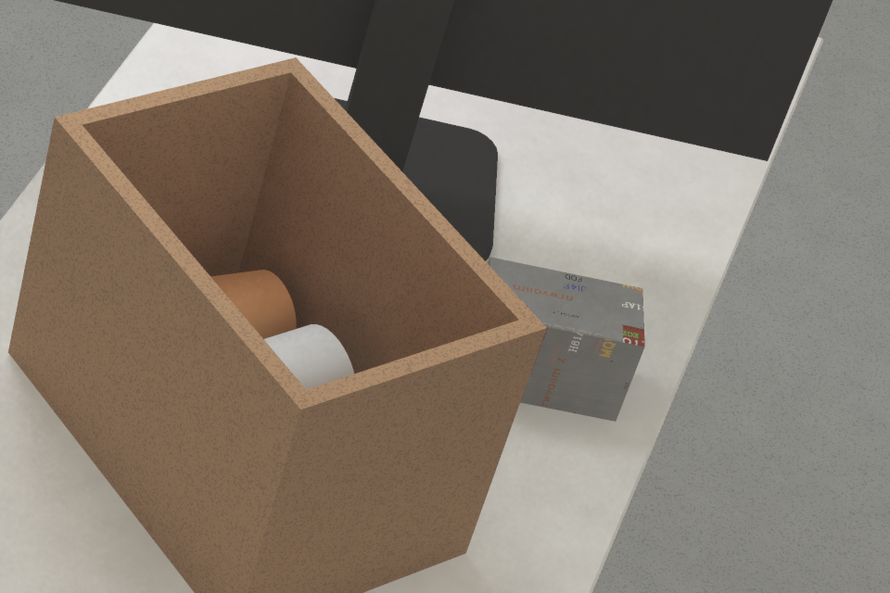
Along the viewing direction, how far away is the box @ (579, 338)?
Answer:
2.15 metres
Where along the depth axis is the monitor @ (532, 62), counting from the camera?
Answer:
2.26 metres
Depth of the surface at (258, 482) from the viewer?
Answer:
1.87 metres
what is distance of the surface at (418, 153) to the camera
Answer:
2.37 metres
How far would I have to move to get from the surface at (255, 216) to the box @ (579, 338) in a straight line?
Answer:
0.26 metres
How far is the surface at (462, 586) from where the picture was taken?
Answer:
2.04 metres
how far away is the surface at (273, 125) from the camera in this shot
Answer:
2.09 metres
